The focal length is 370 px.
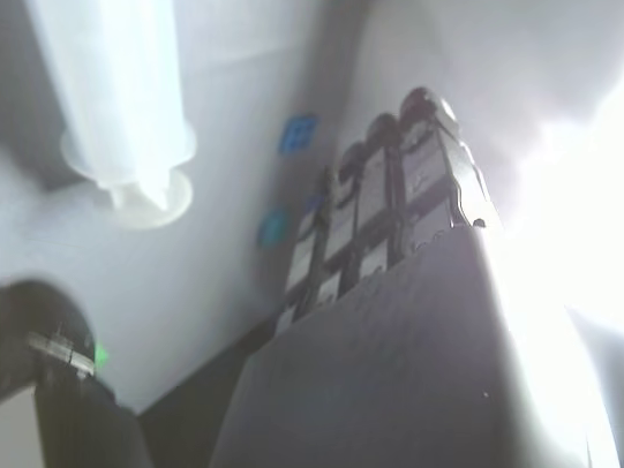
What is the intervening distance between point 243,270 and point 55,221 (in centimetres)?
31.2

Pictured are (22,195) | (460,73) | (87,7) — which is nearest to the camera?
(87,7)

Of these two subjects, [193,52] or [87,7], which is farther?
[193,52]

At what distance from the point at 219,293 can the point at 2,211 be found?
1.141 ft

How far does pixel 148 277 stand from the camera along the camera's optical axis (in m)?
0.444

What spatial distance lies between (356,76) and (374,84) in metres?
0.026

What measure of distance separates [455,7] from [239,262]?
0.424 m

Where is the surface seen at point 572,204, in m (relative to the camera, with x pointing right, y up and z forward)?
(0.290, 0.033, 0.403)

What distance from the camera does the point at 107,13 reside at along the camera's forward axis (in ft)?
0.662

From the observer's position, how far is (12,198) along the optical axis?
0.905 feet

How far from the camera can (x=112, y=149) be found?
0.252m

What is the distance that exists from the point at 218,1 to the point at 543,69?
0.975 ft

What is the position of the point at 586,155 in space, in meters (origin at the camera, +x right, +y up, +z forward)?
(0.278, 0.080, 0.366)

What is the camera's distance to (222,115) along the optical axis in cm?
36.0

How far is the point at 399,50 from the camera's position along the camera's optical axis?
1.336ft

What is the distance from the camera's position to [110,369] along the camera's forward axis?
517 mm

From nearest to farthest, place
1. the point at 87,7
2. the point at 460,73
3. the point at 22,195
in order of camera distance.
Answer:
the point at 87,7, the point at 22,195, the point at 460,73

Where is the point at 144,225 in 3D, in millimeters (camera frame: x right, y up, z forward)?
(-135, 7, 310)

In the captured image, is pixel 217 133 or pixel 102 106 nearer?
pixel 102 106

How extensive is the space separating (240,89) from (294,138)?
120mm

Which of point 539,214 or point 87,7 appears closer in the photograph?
point 87,7

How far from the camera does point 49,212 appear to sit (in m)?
0.303

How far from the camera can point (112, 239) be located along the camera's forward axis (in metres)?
0.369
